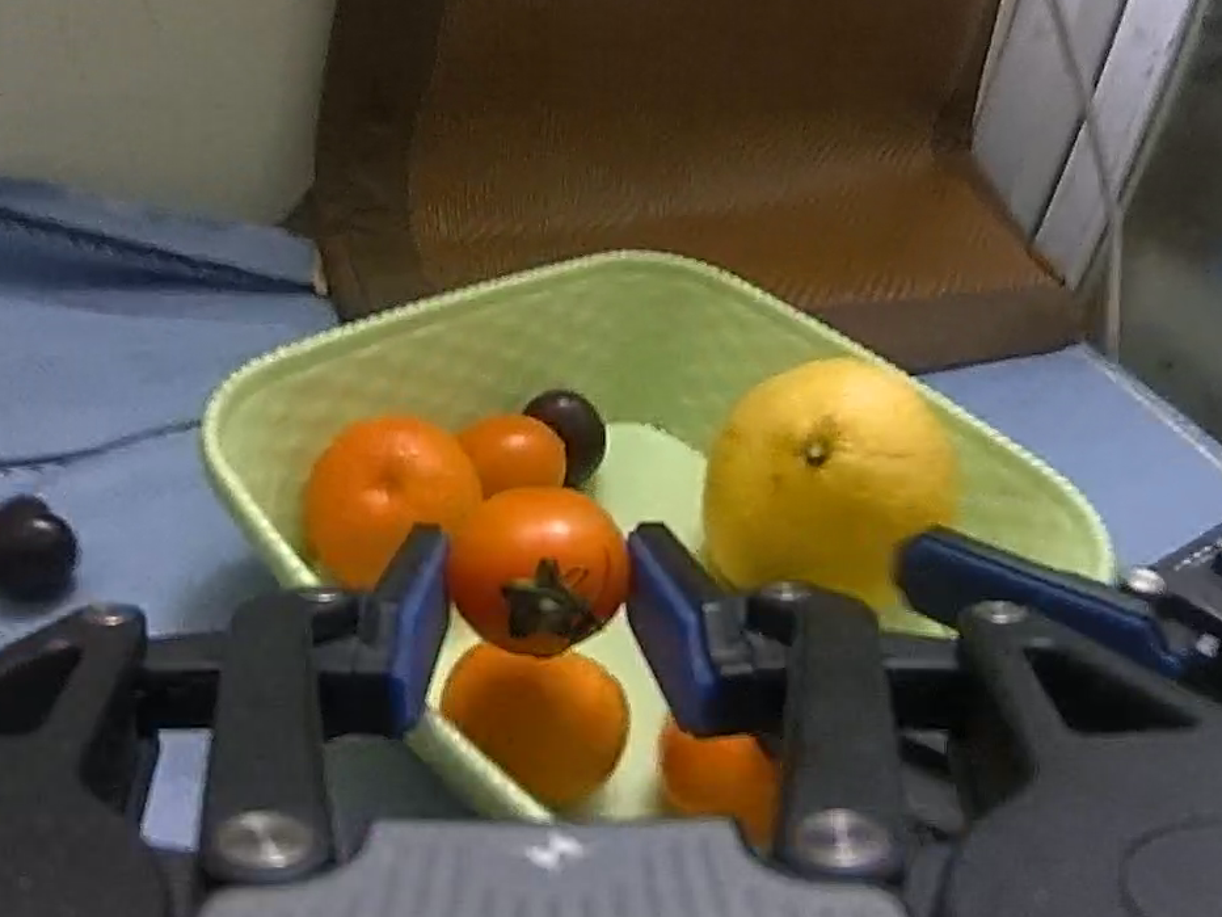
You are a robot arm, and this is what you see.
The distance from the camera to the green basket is 29.5 cm.
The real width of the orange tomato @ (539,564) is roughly 2.6 cm.
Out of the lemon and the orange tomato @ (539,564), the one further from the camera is the lemon.
